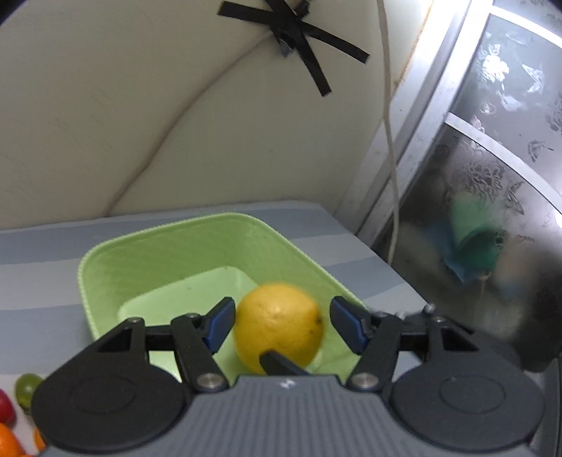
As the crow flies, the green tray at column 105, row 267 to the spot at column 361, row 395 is 17.9cm.
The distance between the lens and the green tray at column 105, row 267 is 15.4cm.
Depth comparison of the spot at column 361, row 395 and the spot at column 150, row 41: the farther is the spot at column 150, row 41.
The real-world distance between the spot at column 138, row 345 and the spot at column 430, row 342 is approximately 9.5cm.
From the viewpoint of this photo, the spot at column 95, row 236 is 23.8cm away.
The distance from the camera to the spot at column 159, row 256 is 18.6cm.
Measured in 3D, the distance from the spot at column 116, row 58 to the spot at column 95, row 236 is 19.1cm.
